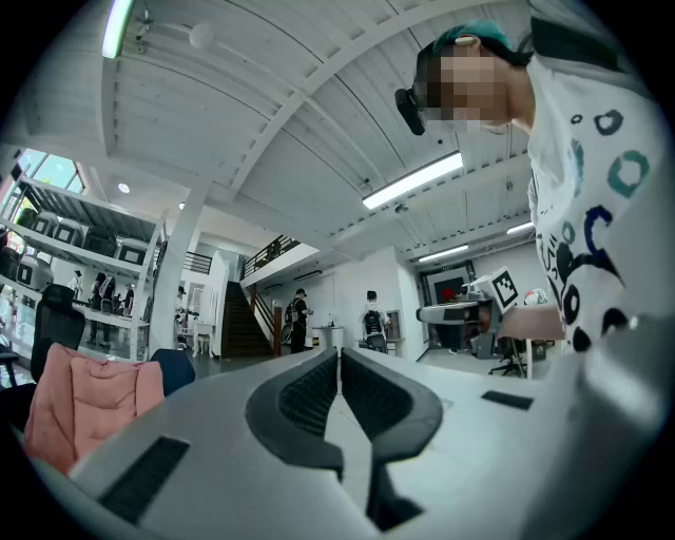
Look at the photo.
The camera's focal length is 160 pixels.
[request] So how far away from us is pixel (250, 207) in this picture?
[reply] 212.7 centimeters
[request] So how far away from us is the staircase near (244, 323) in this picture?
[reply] 429.9 centimeters
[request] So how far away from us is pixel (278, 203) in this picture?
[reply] 230.1 centimeters
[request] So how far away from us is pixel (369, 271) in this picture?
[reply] 393.5 centimeters
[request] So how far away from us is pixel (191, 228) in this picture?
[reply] 144.7 centimeters
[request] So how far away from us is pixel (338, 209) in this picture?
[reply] 254.0 centimeters
